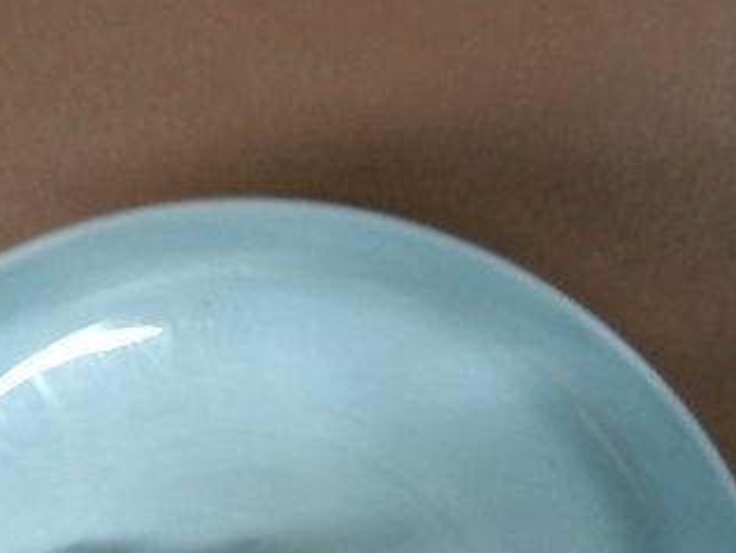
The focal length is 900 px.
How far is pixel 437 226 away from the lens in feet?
0.551

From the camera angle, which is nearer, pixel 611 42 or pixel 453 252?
pixel 453 252

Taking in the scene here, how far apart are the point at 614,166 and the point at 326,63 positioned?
0.055 metres

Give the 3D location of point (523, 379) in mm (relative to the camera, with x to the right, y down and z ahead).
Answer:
(26, 18, 159)

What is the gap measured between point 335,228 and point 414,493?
50mm

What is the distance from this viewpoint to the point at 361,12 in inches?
6.52

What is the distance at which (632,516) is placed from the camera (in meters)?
0.163

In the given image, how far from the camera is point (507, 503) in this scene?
0.163m

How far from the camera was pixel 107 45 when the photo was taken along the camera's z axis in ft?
0.526

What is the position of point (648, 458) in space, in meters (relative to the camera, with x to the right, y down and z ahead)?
(0.047, 0.031, 0.159)

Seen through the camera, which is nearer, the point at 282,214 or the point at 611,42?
the point at 282,214

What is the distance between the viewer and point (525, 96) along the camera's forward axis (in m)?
0.169

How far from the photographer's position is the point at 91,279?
0.487ft

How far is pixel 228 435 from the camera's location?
157 millimetres

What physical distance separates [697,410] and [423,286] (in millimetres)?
59

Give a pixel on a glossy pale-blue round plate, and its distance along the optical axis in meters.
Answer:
(261, 354), 0.157 meters

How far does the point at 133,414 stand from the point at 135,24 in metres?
0.070
